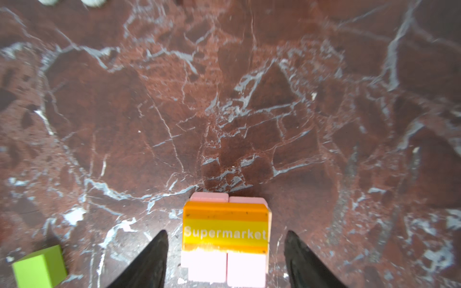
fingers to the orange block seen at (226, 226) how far 0.6 inches.
